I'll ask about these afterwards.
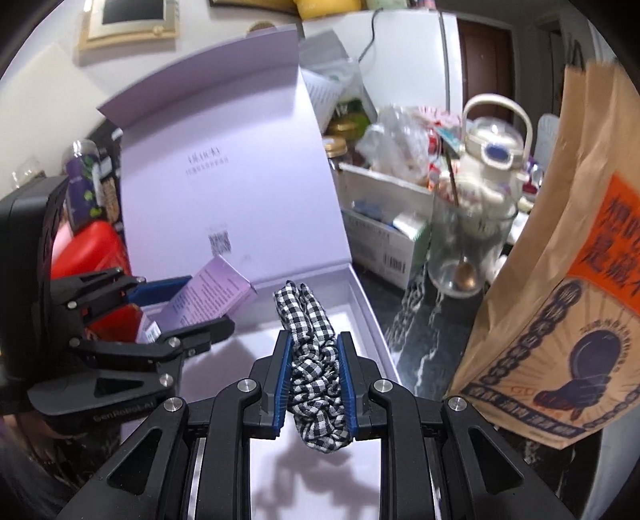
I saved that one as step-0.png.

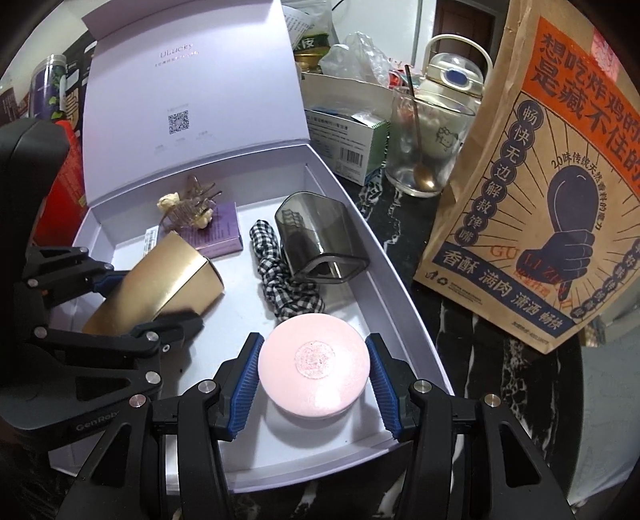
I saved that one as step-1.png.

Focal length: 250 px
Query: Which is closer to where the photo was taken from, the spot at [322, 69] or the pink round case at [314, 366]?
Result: The pink round case at [314, 366], by the look of it.
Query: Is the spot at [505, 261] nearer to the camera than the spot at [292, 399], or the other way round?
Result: The spot at [292, 399], by the look of it.
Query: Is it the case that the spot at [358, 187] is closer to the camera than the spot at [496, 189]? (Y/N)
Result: N
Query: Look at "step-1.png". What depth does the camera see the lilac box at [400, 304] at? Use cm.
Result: The camera is 11.5 centimetres from the lilac box at [400, 304].
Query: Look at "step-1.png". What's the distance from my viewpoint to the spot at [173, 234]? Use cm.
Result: 14.9 centimetres or so.
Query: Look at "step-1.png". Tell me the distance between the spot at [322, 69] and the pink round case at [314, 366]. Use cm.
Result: Roughly 33.0 centimetres.
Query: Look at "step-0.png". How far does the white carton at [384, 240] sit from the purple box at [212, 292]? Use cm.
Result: Best guess: 16.8 centimetres.
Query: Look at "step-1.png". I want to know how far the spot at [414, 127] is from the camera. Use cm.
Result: Approximately 19.1 centimetres.
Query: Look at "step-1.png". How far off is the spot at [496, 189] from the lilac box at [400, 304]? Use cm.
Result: Just about 8.2 centimetres.
